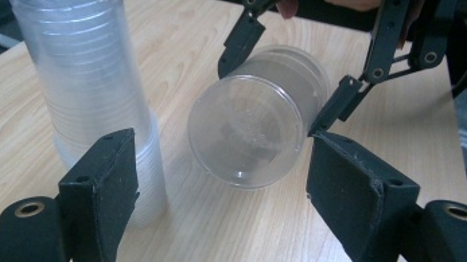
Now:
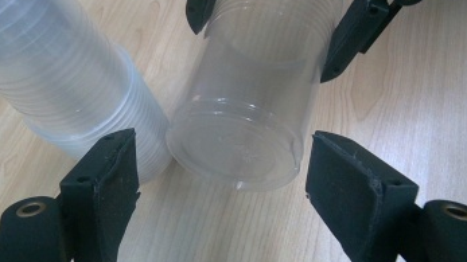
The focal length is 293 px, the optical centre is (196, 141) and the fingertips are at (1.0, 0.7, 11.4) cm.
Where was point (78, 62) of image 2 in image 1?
[121, 97]
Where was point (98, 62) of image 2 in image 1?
[135, 104]
